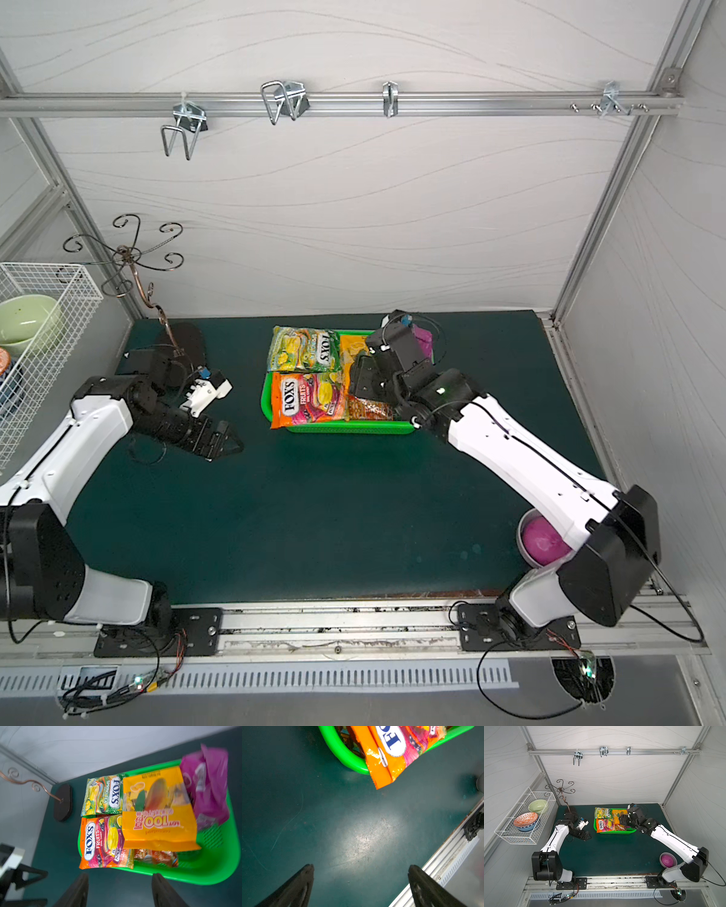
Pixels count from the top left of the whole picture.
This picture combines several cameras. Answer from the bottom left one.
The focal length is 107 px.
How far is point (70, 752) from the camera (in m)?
0.501
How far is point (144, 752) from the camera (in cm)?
46.6
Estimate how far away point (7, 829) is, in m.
0.517
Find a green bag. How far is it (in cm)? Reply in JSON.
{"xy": [104, 795], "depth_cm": 31.0}
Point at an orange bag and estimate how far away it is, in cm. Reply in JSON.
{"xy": [104, 843], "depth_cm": 27.9}
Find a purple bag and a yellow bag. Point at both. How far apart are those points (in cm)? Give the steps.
Purple bag: at (206, 786), depth ≈ 18.6 cm
Yellow bag: at (158, 811), depth ≈ 20.6 cm
Difference in the image plane ≈ 8.6 cm
Depth difference = 20.6 − 18.6 = 2.0 cm
Total distance = √(difference in the image plane² + depth difference²) = √(8.6² + 2.0²) = 8.8 cm
